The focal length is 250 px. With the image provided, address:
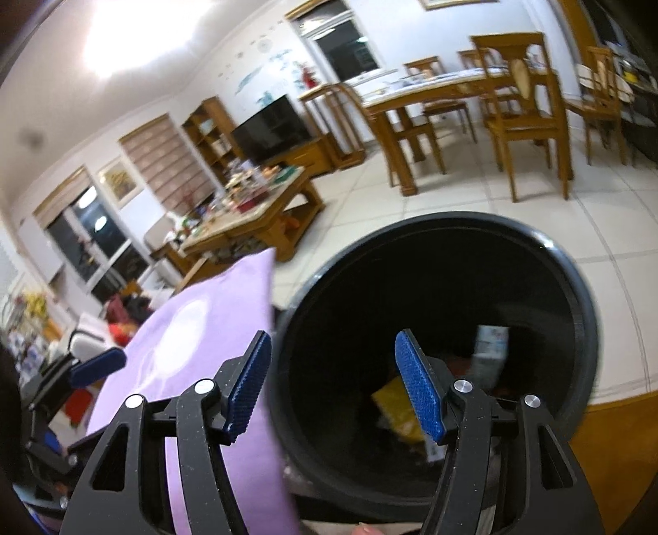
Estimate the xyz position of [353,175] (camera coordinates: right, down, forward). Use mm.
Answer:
(256, -1088, 2610)

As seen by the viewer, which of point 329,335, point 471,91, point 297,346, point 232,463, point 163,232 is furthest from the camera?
point 163,232

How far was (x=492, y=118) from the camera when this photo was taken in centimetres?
115.1

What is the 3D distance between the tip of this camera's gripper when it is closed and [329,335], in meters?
0.153

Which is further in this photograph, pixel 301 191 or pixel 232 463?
pixel 301 191

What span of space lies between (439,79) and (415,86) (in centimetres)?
17.9

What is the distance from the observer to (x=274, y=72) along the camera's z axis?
2.606 meters

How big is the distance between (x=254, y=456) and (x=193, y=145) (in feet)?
15.409

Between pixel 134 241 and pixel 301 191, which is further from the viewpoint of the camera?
pixel 134 241

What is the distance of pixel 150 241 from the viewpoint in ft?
9.314

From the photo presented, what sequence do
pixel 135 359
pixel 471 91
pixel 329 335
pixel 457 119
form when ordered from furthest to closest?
pixel 457 119
pixel 471 91
pixel 135 359
pixel 329 335

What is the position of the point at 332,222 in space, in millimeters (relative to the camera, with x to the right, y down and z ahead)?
(14, -418, 2000)

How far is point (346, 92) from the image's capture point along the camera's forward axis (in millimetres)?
1558

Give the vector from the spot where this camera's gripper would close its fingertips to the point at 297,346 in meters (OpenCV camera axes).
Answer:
(-0.032, 0.032, 0.108)

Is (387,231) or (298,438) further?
(387,231)

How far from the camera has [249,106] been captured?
3101 millimetres

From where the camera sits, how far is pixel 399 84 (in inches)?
50.04

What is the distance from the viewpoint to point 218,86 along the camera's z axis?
2.899 metres

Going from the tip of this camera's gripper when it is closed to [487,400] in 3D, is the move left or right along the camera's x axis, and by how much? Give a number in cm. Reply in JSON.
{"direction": "right", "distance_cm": 4.9}

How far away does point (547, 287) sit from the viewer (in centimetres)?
17.0

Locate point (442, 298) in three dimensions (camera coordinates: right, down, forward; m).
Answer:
(0.139, 0.029, 0.294)

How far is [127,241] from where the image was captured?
270.7 centimetres

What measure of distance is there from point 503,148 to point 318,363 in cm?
149.7

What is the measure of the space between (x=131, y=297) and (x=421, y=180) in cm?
240.7

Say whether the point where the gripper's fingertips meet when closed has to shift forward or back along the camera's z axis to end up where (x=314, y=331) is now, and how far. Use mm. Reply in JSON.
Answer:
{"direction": "forward", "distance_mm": 133}

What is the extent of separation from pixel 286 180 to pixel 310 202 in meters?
0.351

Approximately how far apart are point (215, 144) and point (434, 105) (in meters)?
3.236
